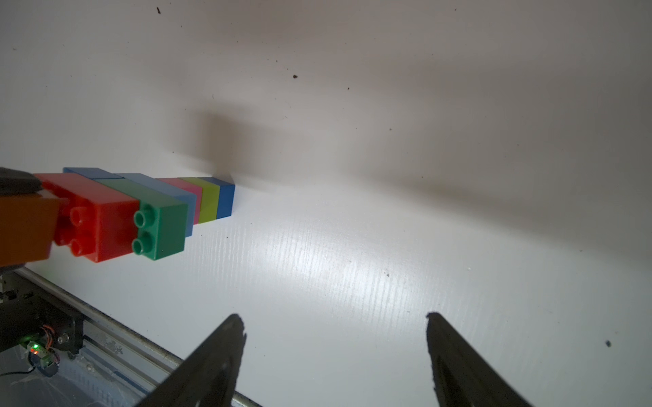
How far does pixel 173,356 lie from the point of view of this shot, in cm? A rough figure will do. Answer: About 28 centimeters
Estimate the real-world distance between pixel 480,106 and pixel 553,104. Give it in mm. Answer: About 41 millimeters
